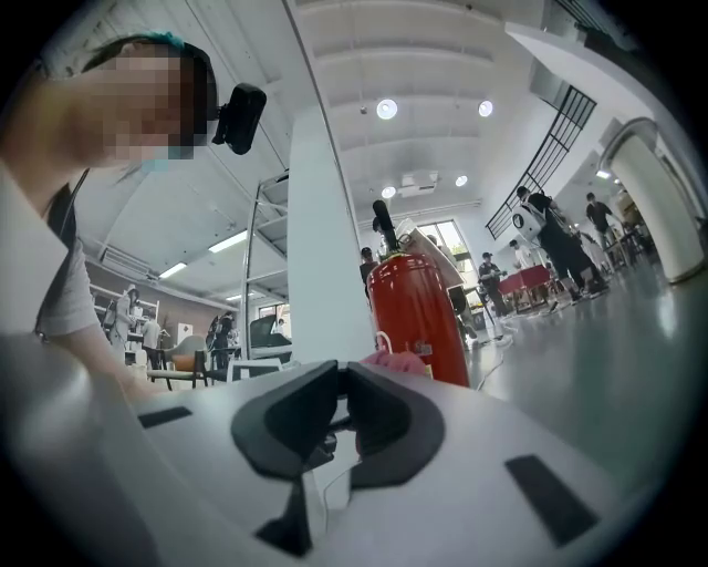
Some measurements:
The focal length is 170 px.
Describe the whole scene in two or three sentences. A fisheye view shows a bright indoor space with white walls, a high ceiling and round lights. A dark gripper is in front over a pale surface, with a red cylinder behind it and a person wearing a head-mounted device leaning in at the left. Several other people are standing in the background on both sides.
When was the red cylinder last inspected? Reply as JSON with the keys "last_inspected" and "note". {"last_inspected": null, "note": "The photo does not show when it was last inspected."}
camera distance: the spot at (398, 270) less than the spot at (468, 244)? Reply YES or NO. YES.
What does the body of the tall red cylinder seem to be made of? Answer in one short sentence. It seems to be made of painted metal.
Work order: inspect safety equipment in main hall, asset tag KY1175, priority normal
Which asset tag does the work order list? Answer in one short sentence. The work order lists asset tag KY1175.
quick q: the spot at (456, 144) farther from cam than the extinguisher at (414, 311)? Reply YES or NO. YES.
